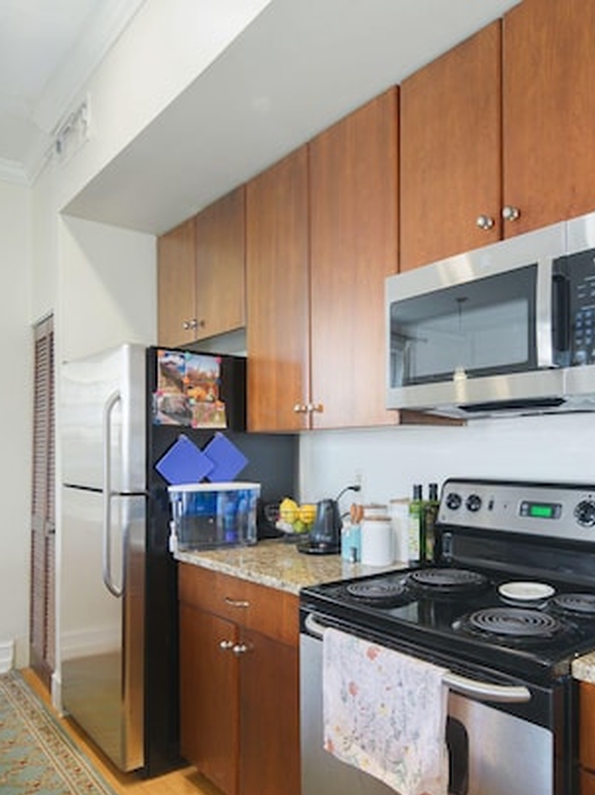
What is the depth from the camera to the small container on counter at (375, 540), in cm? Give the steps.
Edge pixels: (375, 506), (377, 567)
True span across the view ~ 20.0 cm
Span in the image = sqrt((377 - 375)**2 + (567 - 506)**2) = 61 px
Focal length ~ 660 px
Depth = focal length * true span / span in the image = 660 * 20.0 / 61 = 216.4 cm
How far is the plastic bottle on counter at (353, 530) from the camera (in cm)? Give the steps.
Edge pixels: (353, 503), (351, 564)
True span across the view ~ 20.6 cm
Span in the image = sqrt((353 - 351)**2 + (564 - 503)**2) = 61 px
Depth = focal length * true span / span in the image = 660 * 20.6 / 61 = 222.9 cm
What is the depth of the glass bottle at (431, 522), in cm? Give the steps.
Edge pixels: (433, 482), (426, 562)
True span across the view ~ 26.2 cm
Span in the image = sqrt((433 - 426)**2 + (562 - 482)**2) = 80 px
Depth = focal length * true span / span in the image = 660 * 26.2 / 80 = 216.2 cm
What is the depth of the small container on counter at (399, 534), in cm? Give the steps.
Edge pixels: (399, 498), (397, 563)
True span across the view ~ 21.5 cm
Span in the image = sqrt((399 - 397)**2 + (563 - 498)**2) = 65 px
Depth = focal length * true span / span in the image = 660 * 21.5 / 65 = 218.3 cm
